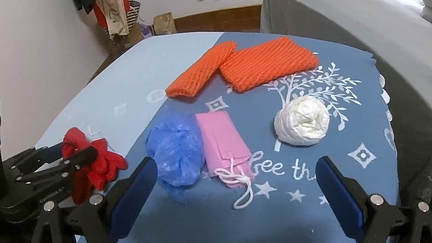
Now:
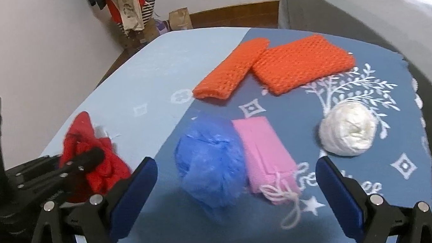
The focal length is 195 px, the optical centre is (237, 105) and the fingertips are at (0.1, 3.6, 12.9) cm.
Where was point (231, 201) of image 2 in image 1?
[187, 180]
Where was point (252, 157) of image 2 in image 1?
[210, 145]
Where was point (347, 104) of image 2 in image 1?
[301, 98]
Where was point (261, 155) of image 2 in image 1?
[218, 143]
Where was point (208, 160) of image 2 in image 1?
[170, 146]
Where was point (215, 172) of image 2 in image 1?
[174, 155]
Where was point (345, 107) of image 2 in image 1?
[297, 100]
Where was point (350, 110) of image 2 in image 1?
[301, 102]
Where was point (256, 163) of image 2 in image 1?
[214, 150]
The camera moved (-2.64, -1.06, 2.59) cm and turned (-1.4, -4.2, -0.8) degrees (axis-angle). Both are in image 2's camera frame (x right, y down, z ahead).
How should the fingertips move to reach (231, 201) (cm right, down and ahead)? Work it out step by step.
In image 1: (187, 180)
Lens distortion: too large to triangulate
Estimated depth ≈ 12.7 cm
Right of the camera ≈ -0.4 cm
Down from the camera ≈ 6.8 cm
From the fingertips = (right, down, depth) − fingertips = (-0.4, 6.8, 12.7) − (0.1, 3.6, 12.9) = (-0.5, 3.2, -0.2) cm
Would the fingertips close on that exact spot? no
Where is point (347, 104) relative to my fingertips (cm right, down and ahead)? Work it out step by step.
In image 1: (301, 98)
Lens distortion: too large to triangulate
Estimated depth ≈ 16.6 cm
Right of the camera ≈ 10.5 cm
Down from the camera ≈ -0.1 cm
From the fingertips = (right, down, depth) − fingertips = (10.5, -0.1, 16.6) − (0.1, 3.6, 12.9) = (10.4, -3.7, 3.7) cm
Would the fingertips close on that exact spot? no
